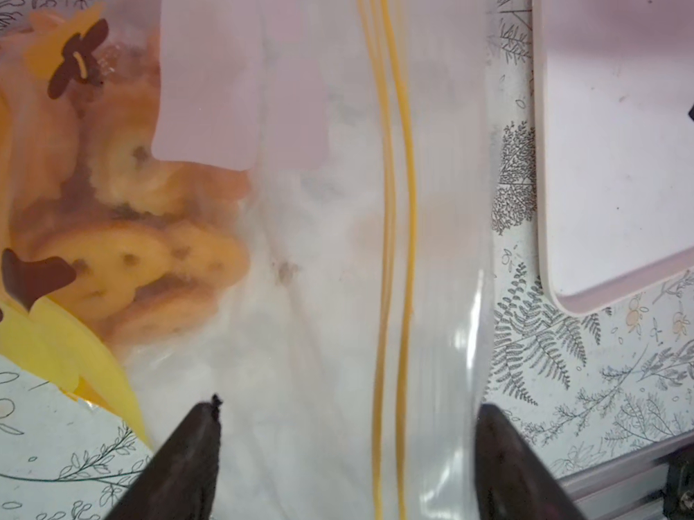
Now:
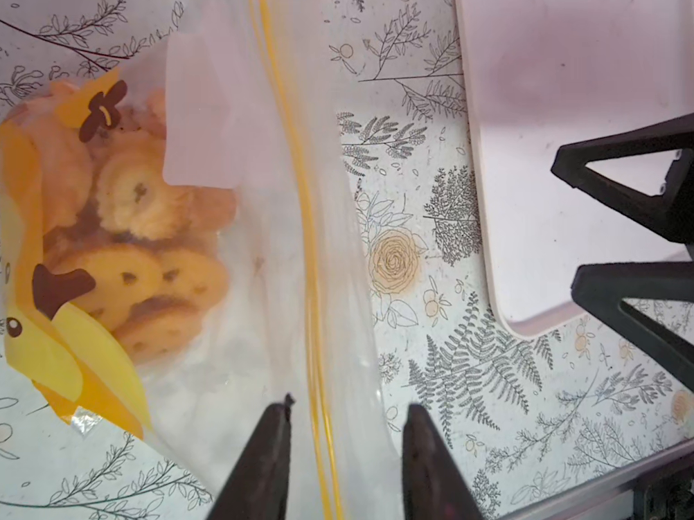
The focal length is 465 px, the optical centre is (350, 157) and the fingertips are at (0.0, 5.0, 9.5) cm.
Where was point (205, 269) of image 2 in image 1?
[220, 246]
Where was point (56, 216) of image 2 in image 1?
[34, 188]
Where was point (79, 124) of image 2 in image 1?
[50, 75]
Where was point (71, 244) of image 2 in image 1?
[60, 219]
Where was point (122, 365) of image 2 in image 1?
[105, 362]
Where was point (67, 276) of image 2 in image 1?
[42, 264]
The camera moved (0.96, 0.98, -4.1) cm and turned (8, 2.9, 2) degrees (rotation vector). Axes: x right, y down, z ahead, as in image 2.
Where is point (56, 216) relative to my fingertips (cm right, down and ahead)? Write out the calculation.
Same point in image 1: (34, 188)
Lens distortion: small
With the camera's turn undone = (34, 188) rotated by (-8, -2.9, -2) degrees = (-7, 269)
Disparity in x = -7 - 56 = -63 px
Pixels from centre = -7 - 350 = -357 px
Depth = (focal length · move right - pixels from centre · move ahead) / disparity = (465 · 0.96 - (-357) · (-4.1)) / (-63) = (446.4 - 1463.7) / (-63) = -1017.3 / (-63) = 16.1 cm
Right of the camera = (x - centre x) · depth / focal length = (56 - 350) · 16.1 / 465 = -10.2 cm
Down from the camera = (y - centre y) · depth / focal length = (216 - 157) · 16.1 / 465 = 2.0 cm
From the fingertips = (right, down, depth) - fingertips = (-10.2, 2.0, 16.1) - (0.0, 5.0, 9.5) = (-10.2, -3.0, 6.6) cm
Would the fingertips close on that exact spot? no
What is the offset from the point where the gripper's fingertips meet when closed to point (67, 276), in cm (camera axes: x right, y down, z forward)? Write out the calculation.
Same point in image 1: (42, 264)
Lens distortion: small
With the camera's turn undone = (42, 264) rotated by (-8, -2.9, -2) degrees = (-3, 353)
Disparity in y = 353 - 276 = 77 px
Pixels from centre = 353 - 157 = 196 px
Depth = (focal length · move down - pixels from centre · move ahead) / disparity = (465 · 0.98 - 196 · (-4.1)) / 77 = (455.7 - (-803.6)) / 77 = 1259.3 / 77 = 16.4 cm
Right of the camera ≈ -10.0 cm
Down from the camera ≈ 3.9 cm
From the fingertips = (right, down, depth) - fingertips = (-10.0, 3.9, 16.4) - (0.0, 5.0, 9.5) = (-10.0, -1.1, 6.9) cm
Would the fingertips close on that exact spot? no
